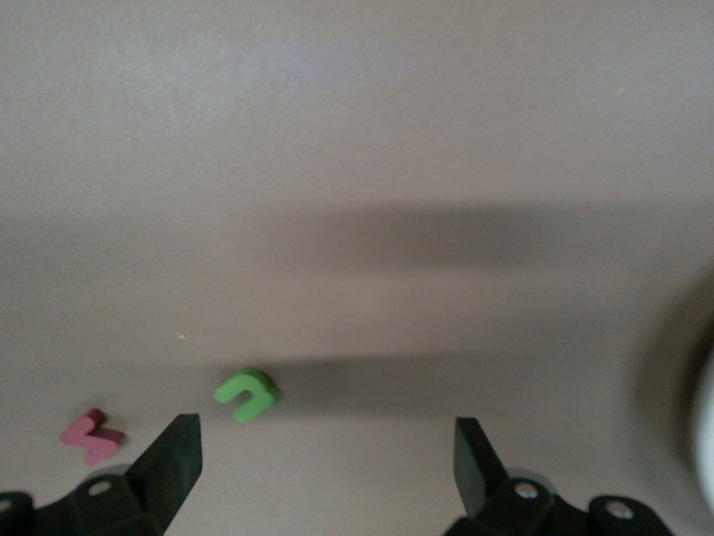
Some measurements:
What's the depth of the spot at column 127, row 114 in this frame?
Maybe 7.4 inches.
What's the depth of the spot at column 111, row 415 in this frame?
Maybe 8.9 inches.
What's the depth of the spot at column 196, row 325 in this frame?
Maybe 8.4 inches.
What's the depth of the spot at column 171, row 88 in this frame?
Maybe 7.3 inches.
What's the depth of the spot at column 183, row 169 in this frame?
Maybe 7.7 inches.
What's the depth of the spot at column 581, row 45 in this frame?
Maybe 7.2 inches.
